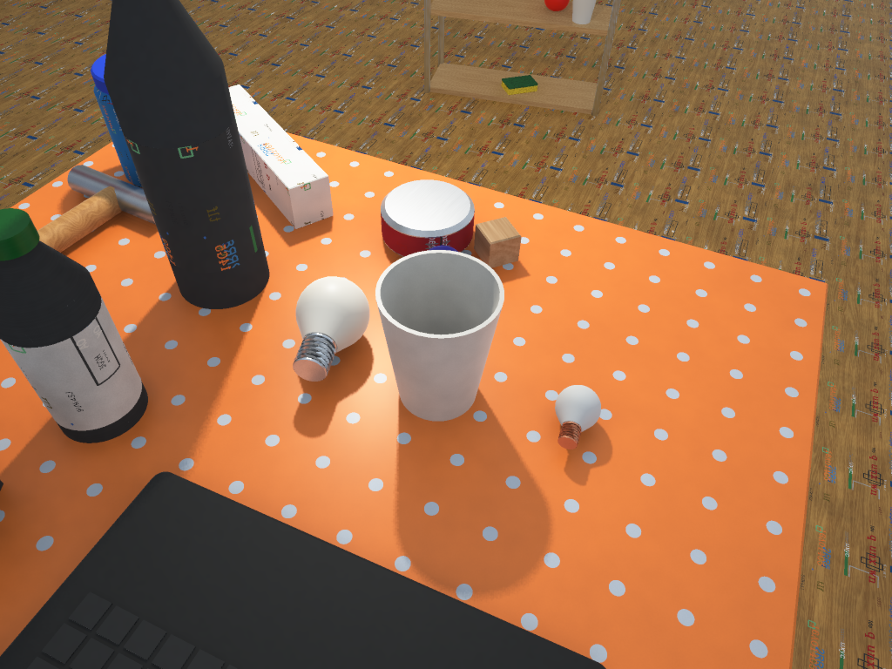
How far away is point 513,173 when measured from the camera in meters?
1.887

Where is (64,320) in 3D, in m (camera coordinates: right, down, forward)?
(-0.221, -0.008, 0.391)

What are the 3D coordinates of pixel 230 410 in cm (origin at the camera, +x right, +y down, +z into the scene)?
(-15.6, 5.5, 48.6)

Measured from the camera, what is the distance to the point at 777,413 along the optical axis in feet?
1.628

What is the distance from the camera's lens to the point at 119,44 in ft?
1.353

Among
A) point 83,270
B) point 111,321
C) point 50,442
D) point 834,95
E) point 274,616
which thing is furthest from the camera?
point 834,95

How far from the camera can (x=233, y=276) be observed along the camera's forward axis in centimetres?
53.9

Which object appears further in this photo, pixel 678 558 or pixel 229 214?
pixel 229 214

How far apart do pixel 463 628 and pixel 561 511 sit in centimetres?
10.3

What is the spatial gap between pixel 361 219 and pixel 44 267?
31.1 cm

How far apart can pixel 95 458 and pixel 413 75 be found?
2068mm

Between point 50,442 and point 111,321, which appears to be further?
point 50,442

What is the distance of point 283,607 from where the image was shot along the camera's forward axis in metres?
0.379

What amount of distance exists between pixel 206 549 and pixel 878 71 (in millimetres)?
2802

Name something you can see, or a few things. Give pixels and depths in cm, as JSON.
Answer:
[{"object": "box", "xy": [280, 164], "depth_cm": 62.5}, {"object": "bottle", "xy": [64, 337], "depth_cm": 39.7}]

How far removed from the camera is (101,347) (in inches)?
16.62

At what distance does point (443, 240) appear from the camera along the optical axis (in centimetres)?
58.5

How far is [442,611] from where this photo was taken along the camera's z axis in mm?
379
